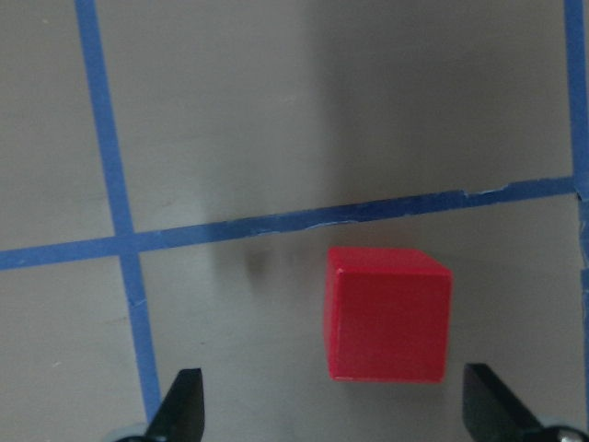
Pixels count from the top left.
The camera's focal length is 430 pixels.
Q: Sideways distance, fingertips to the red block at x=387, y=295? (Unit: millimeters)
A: 24 millimeters to the right.
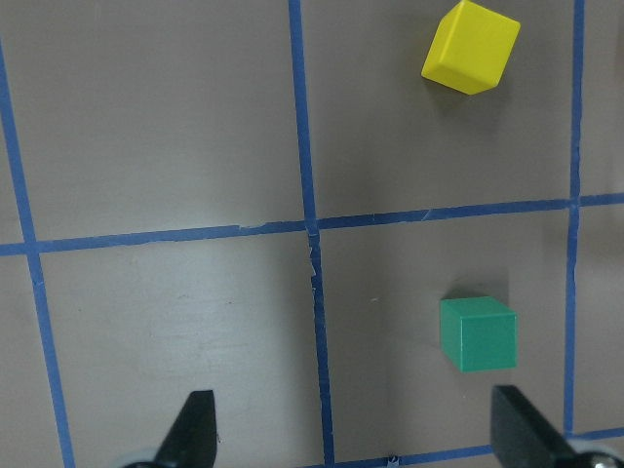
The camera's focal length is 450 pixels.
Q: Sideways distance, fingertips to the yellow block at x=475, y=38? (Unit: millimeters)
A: 105 millimeters to the right.
